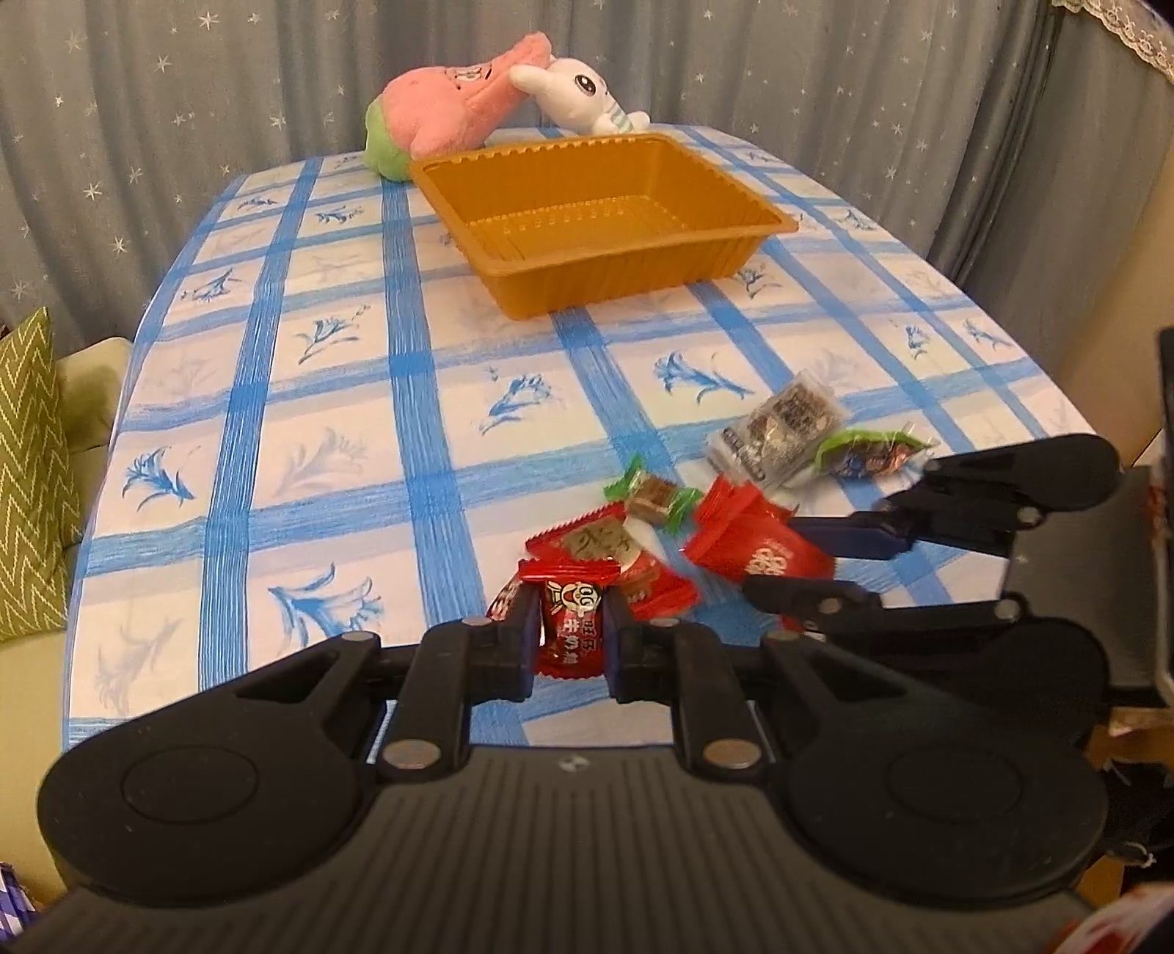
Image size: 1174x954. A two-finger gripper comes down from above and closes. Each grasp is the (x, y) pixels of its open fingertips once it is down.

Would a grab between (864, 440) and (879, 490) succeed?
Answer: Yes

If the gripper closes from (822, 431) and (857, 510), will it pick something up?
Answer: No

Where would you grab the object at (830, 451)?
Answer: [[809, 444], [850, 500]]

